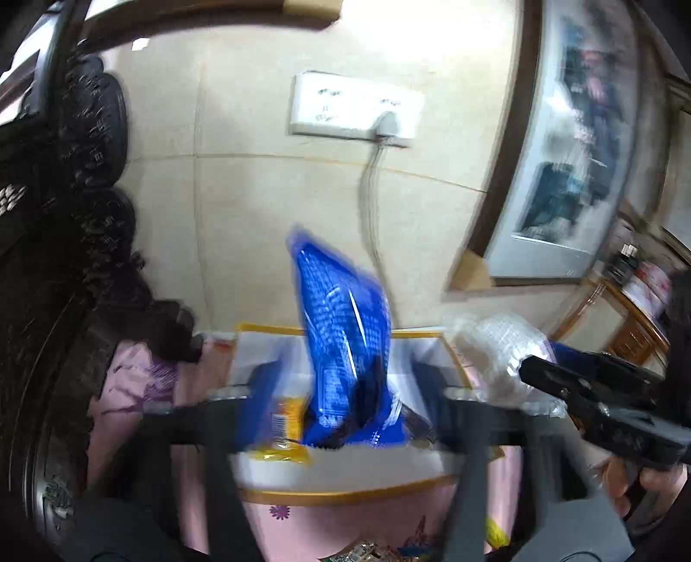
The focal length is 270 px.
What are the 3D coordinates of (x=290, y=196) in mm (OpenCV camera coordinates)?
(-78, -114, 368)

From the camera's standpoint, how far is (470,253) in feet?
1.54

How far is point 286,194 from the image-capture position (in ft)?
1.19

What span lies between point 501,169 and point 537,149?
9.8 cm

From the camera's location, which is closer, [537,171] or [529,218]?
[537,171]

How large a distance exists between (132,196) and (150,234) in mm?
71

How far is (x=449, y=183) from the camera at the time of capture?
1.336 feet

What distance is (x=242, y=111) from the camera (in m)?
0.28

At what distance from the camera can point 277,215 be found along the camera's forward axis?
1.246 feet

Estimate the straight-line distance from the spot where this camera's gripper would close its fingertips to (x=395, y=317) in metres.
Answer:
0.45

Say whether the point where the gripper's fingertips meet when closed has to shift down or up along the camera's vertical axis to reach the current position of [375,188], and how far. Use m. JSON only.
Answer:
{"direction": "up", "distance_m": 0.167}

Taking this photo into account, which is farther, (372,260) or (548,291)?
(548,291)

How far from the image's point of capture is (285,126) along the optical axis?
12.11 inches

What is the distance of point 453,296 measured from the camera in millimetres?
571

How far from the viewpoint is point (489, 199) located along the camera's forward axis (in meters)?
0.42

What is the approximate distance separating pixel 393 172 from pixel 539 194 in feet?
1.08

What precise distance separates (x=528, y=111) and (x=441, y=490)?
2.047 feet

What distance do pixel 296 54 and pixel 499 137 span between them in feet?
1.18

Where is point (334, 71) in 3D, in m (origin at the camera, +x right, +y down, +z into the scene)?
(-0.014, -0.268, 0.274)

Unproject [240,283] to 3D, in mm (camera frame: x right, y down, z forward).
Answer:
(-178, 14, 431)

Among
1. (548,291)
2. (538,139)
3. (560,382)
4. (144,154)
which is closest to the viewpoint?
(560,382)

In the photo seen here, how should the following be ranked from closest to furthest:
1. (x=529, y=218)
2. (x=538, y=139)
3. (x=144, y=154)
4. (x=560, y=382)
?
1. (x=560, y=382)
2. (x=144, y=154)
3. (x=538, y=139)
4. (x=529, y=218)

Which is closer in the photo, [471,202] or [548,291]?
[471,202]

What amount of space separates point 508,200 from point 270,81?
1.413 feet

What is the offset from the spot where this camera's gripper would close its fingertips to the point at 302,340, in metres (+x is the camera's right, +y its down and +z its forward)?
(-0.061, 0.061, 0.247)

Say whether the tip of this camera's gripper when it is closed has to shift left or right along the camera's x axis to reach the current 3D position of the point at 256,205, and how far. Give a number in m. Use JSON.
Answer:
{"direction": "left", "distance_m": 0.128}

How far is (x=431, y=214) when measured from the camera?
1.425ft
